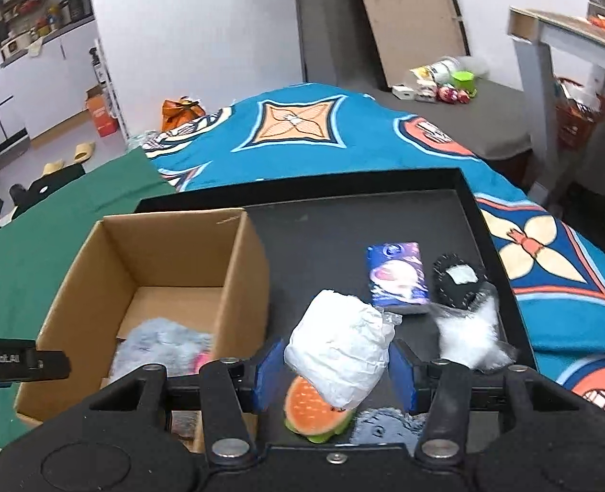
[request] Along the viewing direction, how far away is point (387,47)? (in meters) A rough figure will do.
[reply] 0.68 meters.
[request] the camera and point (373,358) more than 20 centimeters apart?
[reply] No.
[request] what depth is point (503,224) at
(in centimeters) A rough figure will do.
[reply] 34 centimeters.
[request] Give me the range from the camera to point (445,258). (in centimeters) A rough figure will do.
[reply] 32 centimeters.
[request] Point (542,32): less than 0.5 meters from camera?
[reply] Yes.
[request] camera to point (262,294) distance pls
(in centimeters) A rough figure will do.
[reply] 28 centimeters.
